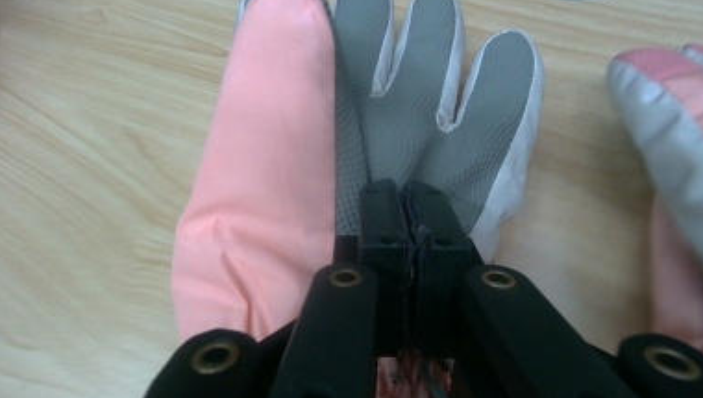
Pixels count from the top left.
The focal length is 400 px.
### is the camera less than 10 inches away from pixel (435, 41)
Yes.

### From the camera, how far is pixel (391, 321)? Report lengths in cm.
8.0 centimetres.

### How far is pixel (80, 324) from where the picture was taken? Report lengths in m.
0.159 metres.

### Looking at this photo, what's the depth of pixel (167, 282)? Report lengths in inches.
6.3 inches.

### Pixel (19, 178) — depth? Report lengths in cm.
19.6 centimetres.

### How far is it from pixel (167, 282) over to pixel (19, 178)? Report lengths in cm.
10.5 centimetres.

